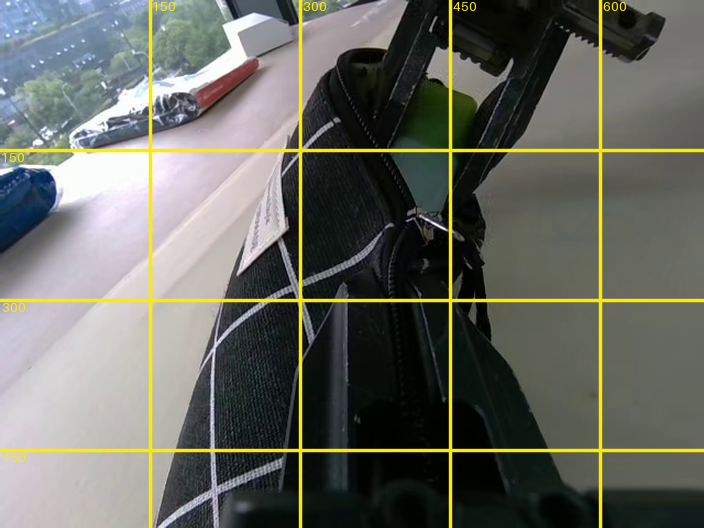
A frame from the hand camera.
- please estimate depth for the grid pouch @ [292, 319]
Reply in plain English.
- The camera is 11.5 centimeters from the grid pouch @ [292, 319].
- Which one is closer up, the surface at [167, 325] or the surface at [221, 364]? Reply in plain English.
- The surface at [221, 364] is nearer the lens.
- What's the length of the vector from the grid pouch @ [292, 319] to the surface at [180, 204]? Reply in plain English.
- I get 20.4 centimeters.
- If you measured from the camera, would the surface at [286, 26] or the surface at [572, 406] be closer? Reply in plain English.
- the surface at [572, 406]
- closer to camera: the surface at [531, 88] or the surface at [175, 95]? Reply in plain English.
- The surface at [531, 88] is in front.
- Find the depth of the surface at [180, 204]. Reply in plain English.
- About 28.6 centimeters from the camera.
